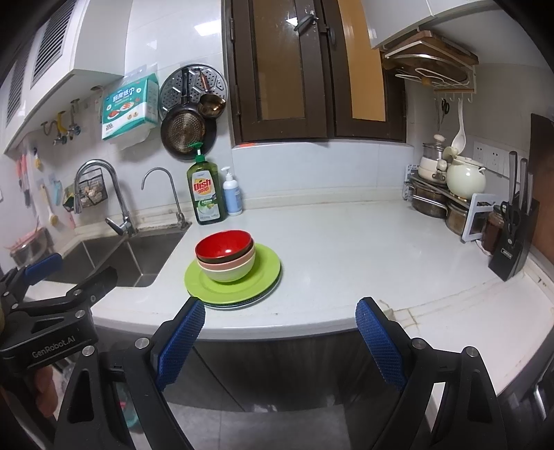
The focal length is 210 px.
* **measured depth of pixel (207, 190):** 68.6 cm
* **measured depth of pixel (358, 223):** 67.2 cm
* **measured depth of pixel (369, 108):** 73.2 cm
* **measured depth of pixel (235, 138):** 76.4 cm
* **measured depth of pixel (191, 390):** 57.9 cm
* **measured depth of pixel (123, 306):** 38.8 cm
